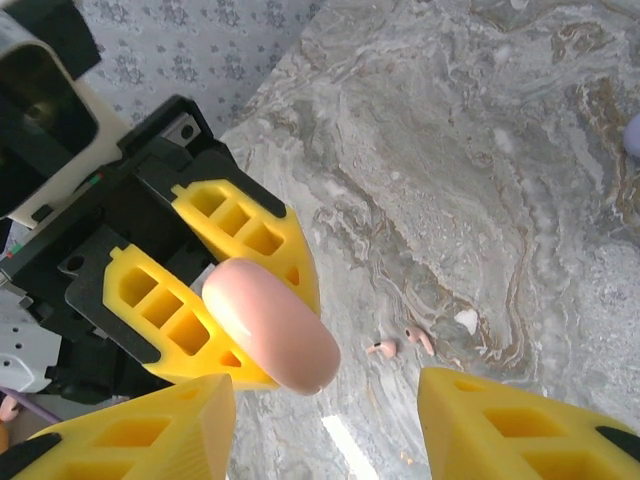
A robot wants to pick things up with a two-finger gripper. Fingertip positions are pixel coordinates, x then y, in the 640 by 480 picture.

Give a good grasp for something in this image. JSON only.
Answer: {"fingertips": [[383, 364], [385, 334]]}

